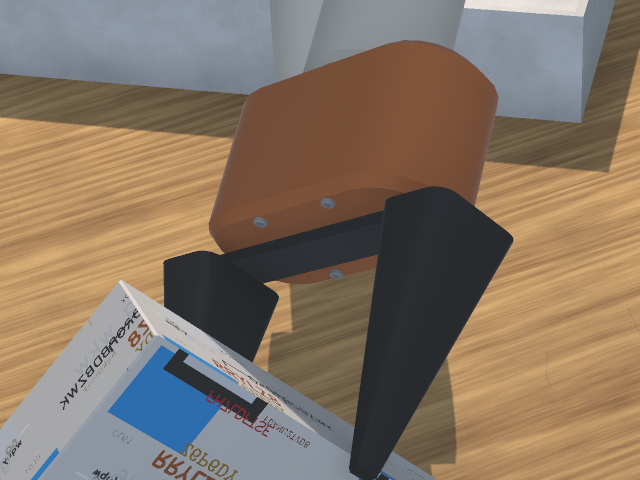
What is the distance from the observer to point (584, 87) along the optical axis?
4.121 ft

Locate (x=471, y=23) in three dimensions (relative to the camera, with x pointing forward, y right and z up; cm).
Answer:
(123.6, 9.3, 13.3)

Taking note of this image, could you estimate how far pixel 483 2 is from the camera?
1.387 m

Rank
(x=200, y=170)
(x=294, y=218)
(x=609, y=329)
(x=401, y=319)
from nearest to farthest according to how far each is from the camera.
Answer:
(x=401, y=319) < (x=294, y=218) < (x=609, y=329) < (x=200, y=170)

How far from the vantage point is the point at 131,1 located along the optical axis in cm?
128.8

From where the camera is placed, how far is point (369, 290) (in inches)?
44.20

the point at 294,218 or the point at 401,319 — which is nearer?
the point at 401,319

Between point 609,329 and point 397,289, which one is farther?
point 609,329

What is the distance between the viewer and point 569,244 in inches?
45.23

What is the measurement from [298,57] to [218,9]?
18.7cm

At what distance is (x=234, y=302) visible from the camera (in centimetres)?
73.0

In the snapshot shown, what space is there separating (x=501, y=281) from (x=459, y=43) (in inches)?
7.49

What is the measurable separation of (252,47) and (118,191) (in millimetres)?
139

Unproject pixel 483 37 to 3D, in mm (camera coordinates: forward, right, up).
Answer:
(1239, 101, 125)

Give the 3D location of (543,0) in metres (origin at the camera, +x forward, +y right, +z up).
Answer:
(1.385, 0.154, 0.165)

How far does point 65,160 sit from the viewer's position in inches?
49.30

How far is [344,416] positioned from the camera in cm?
103.4

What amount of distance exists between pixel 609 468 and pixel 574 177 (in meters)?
0.263

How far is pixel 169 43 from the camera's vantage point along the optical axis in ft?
4.263

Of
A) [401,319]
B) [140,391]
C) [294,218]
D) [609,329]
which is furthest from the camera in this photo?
[609,329]

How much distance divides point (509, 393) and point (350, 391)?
8.3 centimetres

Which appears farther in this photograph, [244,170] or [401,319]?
[244,170]

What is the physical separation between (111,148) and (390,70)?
59.1cm
